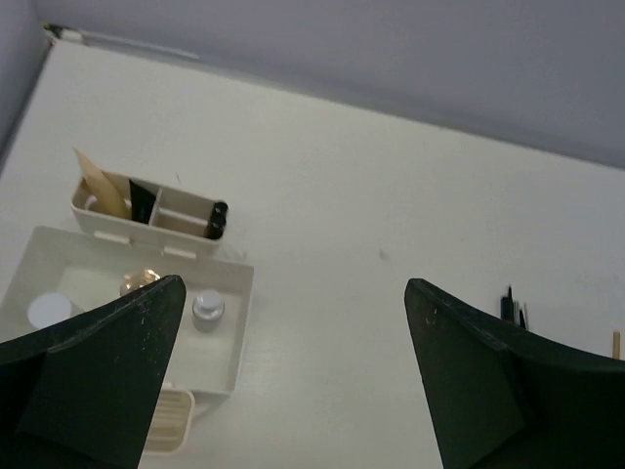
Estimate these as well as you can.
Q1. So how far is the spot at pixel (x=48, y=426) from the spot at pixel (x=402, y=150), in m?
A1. 0.588 metres.

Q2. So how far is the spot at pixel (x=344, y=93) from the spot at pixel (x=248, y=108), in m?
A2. 0.163 metres.

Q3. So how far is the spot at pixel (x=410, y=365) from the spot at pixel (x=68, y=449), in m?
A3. 0.446 metres.

